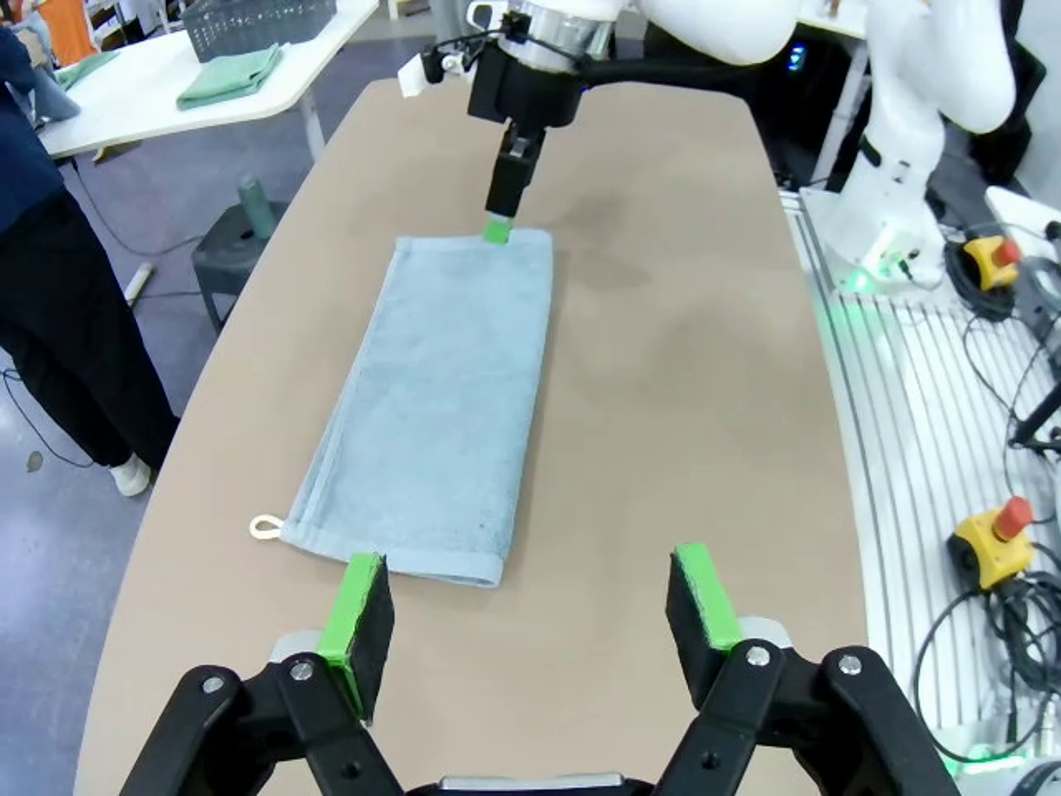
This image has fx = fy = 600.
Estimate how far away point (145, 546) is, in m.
0.432
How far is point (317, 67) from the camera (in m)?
0.937
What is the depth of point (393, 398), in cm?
50.8
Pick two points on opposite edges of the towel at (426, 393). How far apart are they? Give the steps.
Real size: about 16.7 cm
Endpoints: (348, 378), (532, 414)
Size in the image = sqrt((532 - 348)^2 + (414 - 378)^2) = 187 px
